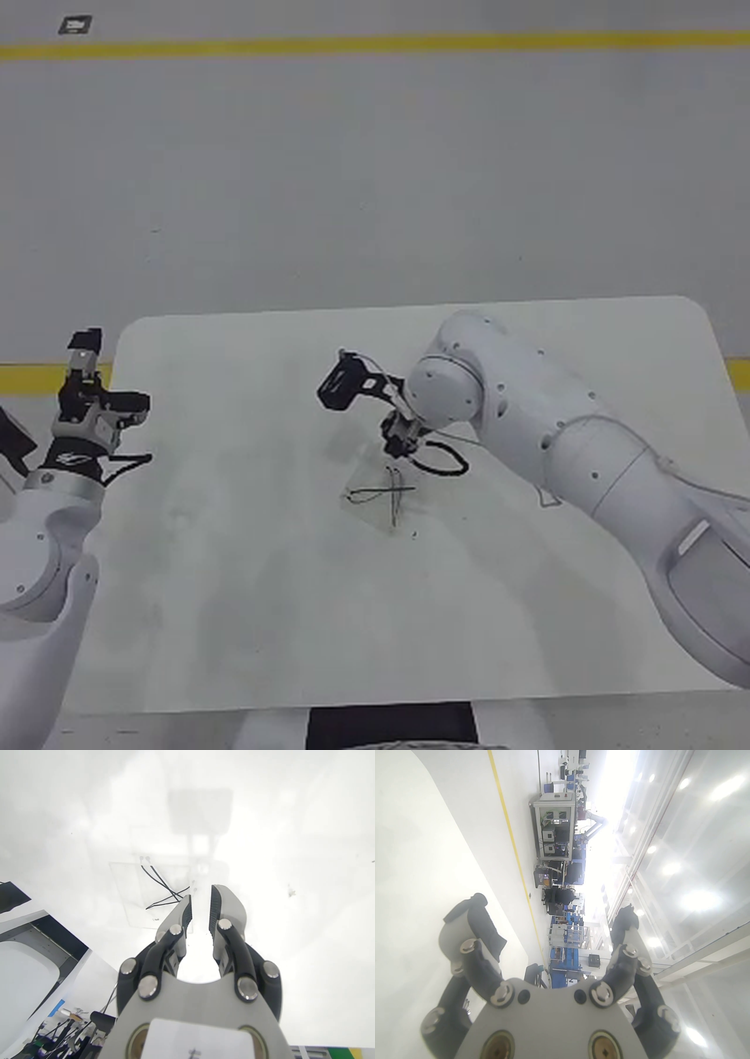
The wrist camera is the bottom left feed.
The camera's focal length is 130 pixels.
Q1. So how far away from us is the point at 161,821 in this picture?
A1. 15.3 centimetres

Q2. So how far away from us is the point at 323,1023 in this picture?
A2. 28.8 centimetres

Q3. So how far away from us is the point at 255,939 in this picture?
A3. 21.2 centimetres

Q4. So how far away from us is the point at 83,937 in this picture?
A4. 28.3 centimetres

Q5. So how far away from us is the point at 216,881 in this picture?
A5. 17.7 centimetres

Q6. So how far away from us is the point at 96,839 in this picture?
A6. 17.6 centimetres

